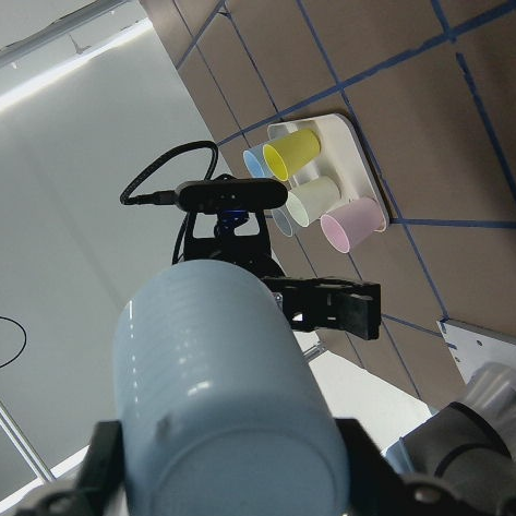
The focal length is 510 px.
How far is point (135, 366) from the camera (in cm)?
14.9
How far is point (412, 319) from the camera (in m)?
0.971
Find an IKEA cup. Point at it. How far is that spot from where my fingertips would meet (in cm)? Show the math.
Where the fingertips would meet: pixel (227, 444), depth ≈ 16.0 cm
IKEA cup: pixel (348, 224), depth ≈ 84.2 cm
Ahead = object depth - fingertip depth = 84.2 - 16.0 = 68.2 cm
Right of the fingertips ≈ 25.1 cm
Down from the fingertips ≈ -12.0 cm
Total distance = sqrt(ahead^2 + right^2 + down^2) = sqrt(68.2^2 + 25.1^2 + (-12.0)^2) = 73.7 cm
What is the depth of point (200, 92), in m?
1.355
